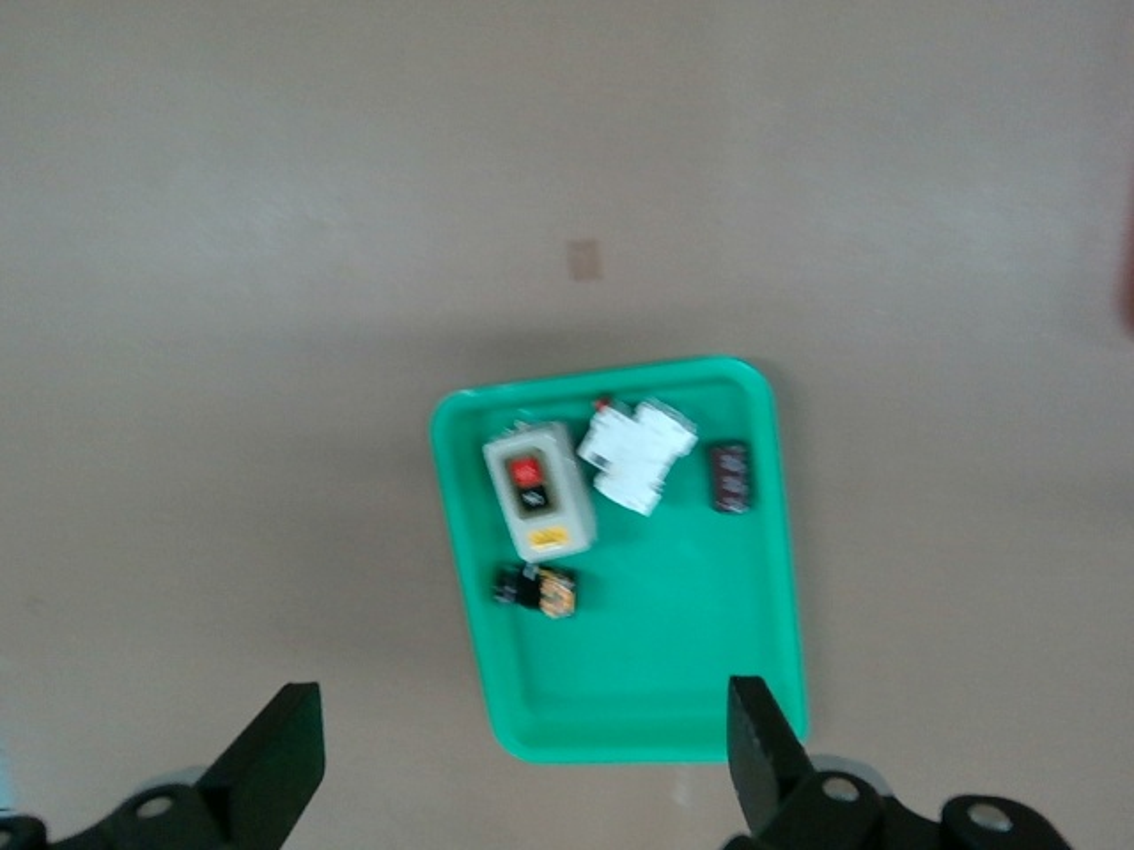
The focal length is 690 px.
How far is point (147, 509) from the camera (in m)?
0.66
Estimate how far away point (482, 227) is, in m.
0.52
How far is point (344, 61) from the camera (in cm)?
51.5
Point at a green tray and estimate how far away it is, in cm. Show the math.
Position in the image: (686, 588)
Edges: (462, 589), (789, 549)
Span in the image = sqrt((789 - 462)^2 + (589 - 549)^2) = 329 px
Actual span ≈ 26.2 cm
Distance = focal length * actual span / span in the image = 690 * 26.2 / 329 = 54.9 cm
